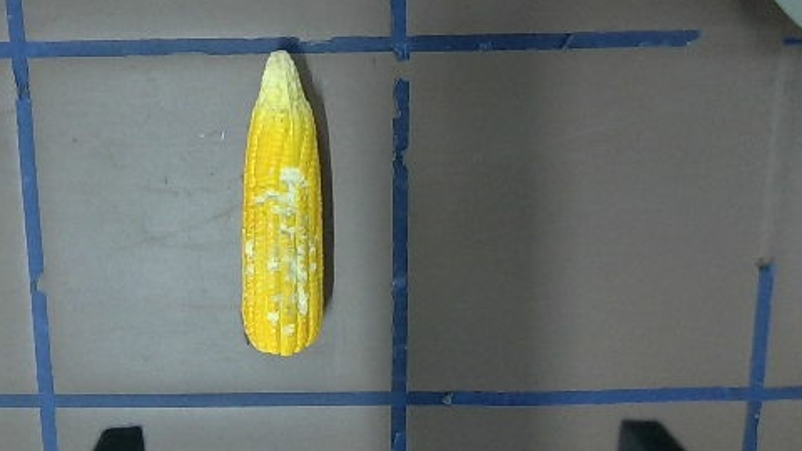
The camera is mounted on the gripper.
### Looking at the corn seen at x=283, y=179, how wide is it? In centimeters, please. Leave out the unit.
4.6

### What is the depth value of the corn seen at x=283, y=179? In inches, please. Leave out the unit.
17.9

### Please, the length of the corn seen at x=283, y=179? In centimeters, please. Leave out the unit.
18.7

